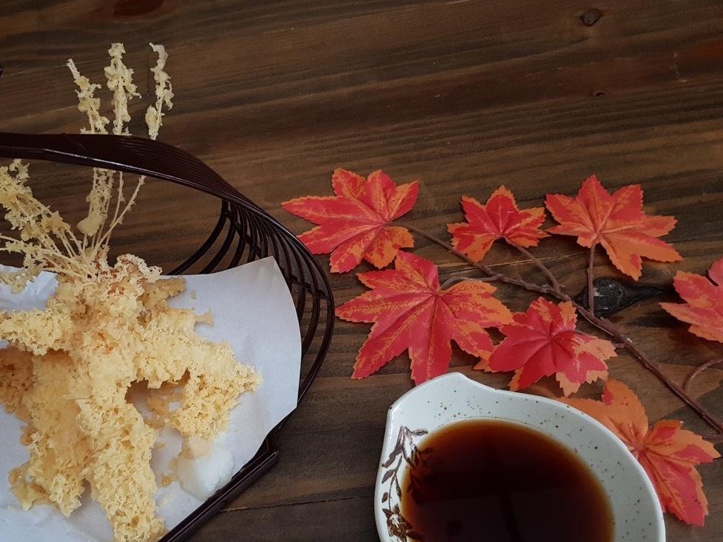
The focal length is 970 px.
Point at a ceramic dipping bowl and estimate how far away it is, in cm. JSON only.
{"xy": [577, 438], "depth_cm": 38.4}
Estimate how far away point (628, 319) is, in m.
0.436
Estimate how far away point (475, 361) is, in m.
0.433
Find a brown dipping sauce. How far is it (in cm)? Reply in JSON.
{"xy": [506, 514], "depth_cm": 38.0}
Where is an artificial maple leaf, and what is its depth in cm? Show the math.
Position in the image: (421, 317)
Edges: (340, 317), (510, 315)
Apparent size = √((510 − 340)² + (317 − 315)²) = 170 px
True size ≈ 7.7 cm
Distance from the camera = focal length × true size ÷ apparent size = 970 × 7.7 ÷ 170 = 43.9 cm
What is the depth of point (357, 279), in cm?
46.4
